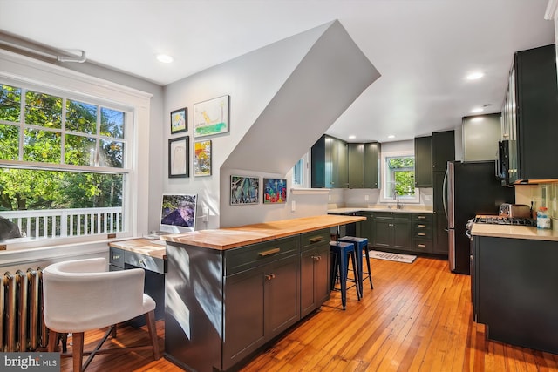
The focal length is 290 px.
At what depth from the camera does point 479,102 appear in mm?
3795

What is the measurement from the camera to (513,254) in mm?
2281

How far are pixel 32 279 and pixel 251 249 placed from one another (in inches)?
63.9

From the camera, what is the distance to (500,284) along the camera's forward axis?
232cm

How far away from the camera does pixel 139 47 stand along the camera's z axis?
2.35m

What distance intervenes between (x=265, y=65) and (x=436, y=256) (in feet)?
16.0

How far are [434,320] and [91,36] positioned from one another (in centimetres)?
387

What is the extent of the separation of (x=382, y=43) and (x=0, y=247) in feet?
11.0

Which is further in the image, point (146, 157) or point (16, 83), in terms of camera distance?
point (146, 157)

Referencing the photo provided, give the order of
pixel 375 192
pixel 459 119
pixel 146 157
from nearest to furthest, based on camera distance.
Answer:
pixel 146 157, pixel 459 119, pixel 375 192

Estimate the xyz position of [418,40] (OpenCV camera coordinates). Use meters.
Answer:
(1.13, -1.18, 2.31)

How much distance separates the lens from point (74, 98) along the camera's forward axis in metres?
2.59

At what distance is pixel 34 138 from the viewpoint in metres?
2.35

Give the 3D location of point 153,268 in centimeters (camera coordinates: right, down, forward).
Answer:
(-99, 65, 223)

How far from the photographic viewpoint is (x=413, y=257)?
5.36m

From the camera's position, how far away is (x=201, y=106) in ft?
9.21

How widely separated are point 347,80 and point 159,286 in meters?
2.67

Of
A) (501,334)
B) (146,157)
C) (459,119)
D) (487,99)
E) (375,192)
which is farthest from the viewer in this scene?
(375,192)

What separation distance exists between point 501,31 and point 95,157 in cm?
362

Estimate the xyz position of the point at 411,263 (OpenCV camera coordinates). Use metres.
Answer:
(2.28, 1.34, 4.93)

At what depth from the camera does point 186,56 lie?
8.25 ft

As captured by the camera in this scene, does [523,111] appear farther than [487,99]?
No

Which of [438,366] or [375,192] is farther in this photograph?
[375,192]
